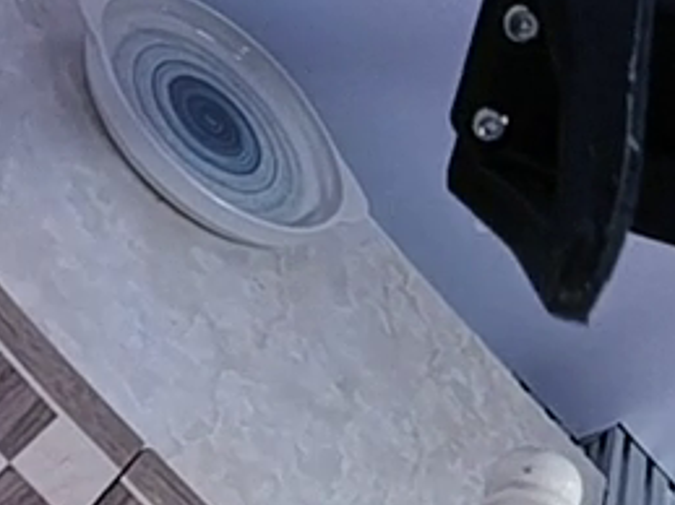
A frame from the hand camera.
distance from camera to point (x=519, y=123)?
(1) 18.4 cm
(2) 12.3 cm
(1)
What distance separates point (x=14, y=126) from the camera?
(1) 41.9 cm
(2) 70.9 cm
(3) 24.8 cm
(1)
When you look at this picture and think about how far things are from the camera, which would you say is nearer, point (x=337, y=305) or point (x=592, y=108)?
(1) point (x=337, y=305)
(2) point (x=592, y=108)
(2)
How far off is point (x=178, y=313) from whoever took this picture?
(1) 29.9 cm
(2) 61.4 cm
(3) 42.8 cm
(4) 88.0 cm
(3)
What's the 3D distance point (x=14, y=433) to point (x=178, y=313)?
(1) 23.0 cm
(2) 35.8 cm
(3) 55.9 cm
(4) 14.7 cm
(4)
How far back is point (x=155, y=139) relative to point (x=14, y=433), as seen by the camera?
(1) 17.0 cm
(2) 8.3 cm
(1)
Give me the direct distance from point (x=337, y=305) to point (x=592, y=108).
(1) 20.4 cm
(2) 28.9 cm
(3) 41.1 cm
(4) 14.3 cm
(3)
